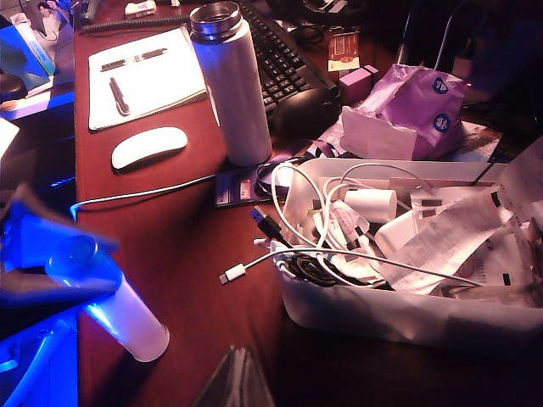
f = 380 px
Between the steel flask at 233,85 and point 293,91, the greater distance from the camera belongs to point 293,91.
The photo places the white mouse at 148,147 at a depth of 581 mm.
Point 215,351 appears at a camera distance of 366 mm.
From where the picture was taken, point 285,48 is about 668 mm away.
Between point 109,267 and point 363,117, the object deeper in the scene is point 363,117.
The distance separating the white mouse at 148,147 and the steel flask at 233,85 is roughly 204 mm.
